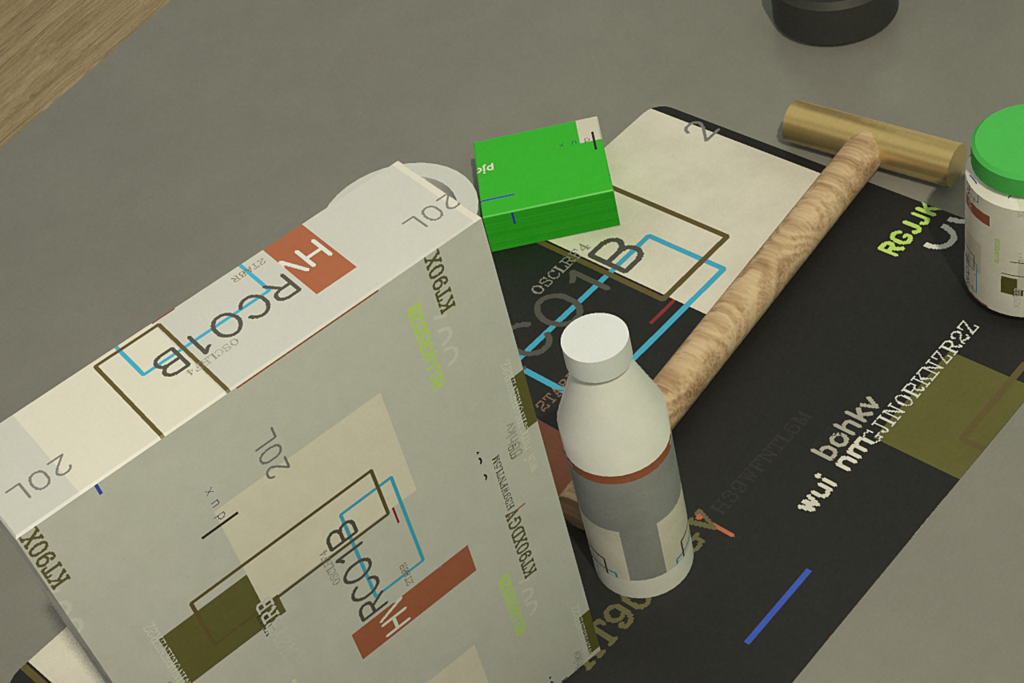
100 cm — is the bottle seen at (622, 461) closer than that to the camera?
A. Yes
B. No
A
50 cm — is the box seen at (545, 184) closer than that to the camera?
A. Yes
B. No
B
100 cm — is the point at (586, 481) closer than that to the camera?
A. No
B. Yes
B
100 cm — is the point at (907, 642) closer than that to the camera?
A. Yes
B. No
A
200 cm — is the point at (612, 394) closer than that to the camera?
A. No
B. Yes
B
73 cm — is the point at (167, 465) closer than that to the camera?
A. Yes
B. No
A
I'm wondering how far the box seen at (545, 184) is from the bottle seen at (622, 461).
A. 7.5 cm
B. 30.5 cm
C. 15.2 cm
D. 61.5 cm
B
Tell me the distance from the camera to the hammer seen at (795, 239).
A. 51.9 cm
B. 91.4 cm
B
